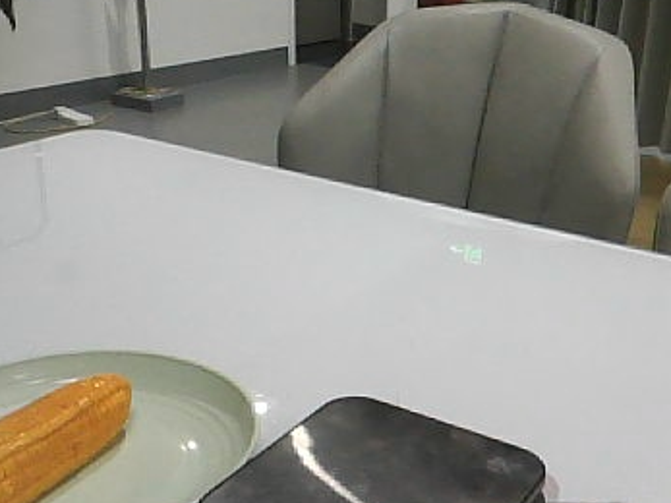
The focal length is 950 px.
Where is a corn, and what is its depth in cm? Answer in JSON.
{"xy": [2, 467], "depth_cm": 46.8}
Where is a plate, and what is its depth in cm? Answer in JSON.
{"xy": [188, 438], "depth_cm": 55.9}
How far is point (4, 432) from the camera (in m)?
0.484
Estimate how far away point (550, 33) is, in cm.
124.1
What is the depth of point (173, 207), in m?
0.943
